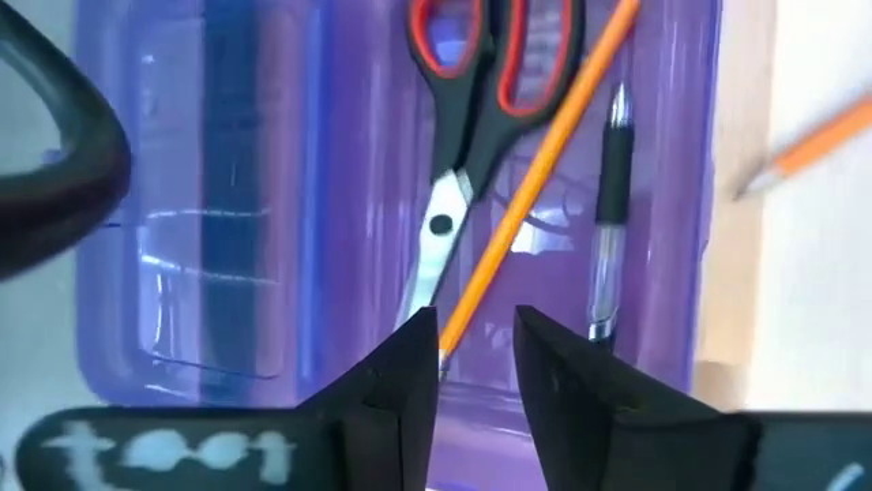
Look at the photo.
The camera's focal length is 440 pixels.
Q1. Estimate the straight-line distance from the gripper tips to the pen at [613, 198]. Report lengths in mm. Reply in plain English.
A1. The Euclidean distance from the gripper fingertips to the pen at [613, 198] is 87 mm.

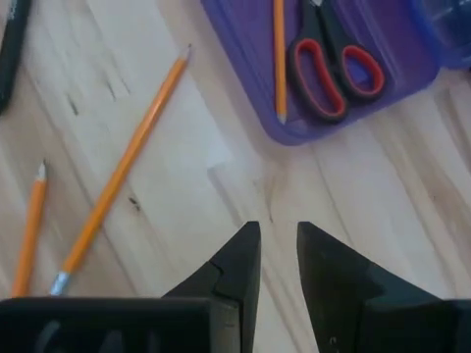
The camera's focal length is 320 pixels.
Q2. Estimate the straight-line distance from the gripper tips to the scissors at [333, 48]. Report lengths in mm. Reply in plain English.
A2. The Euclidean distance from the gripper fingertips to the scissors at [333, 48] is 184 mm.

